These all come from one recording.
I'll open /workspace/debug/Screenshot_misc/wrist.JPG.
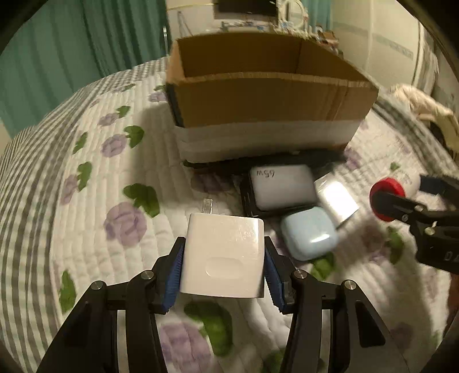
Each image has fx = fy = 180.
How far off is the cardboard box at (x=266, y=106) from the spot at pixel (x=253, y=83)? About 0.9 inches.
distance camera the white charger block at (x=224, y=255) About 3.7 inches.
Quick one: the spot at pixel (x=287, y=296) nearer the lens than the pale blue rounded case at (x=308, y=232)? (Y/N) Y.
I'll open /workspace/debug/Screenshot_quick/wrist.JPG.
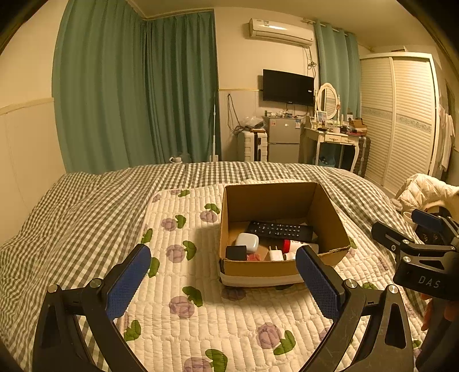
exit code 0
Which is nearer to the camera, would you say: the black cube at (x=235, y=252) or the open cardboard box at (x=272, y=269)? The open cardboard box.
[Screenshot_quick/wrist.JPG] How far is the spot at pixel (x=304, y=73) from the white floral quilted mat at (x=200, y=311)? About 104.7 inches.
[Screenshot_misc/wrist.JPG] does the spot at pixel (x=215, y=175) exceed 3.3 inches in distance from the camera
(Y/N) Y.
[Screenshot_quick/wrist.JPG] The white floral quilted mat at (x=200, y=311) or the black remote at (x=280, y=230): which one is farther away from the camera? The black remote.
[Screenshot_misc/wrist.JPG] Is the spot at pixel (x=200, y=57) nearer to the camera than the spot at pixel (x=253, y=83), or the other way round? The spot at pixel (x=253, y=83).
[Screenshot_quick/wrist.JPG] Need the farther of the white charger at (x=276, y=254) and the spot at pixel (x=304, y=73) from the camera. The spot at pixel (x=304, y=73).
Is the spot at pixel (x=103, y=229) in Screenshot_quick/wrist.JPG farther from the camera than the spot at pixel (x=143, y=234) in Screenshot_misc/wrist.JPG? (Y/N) Y.
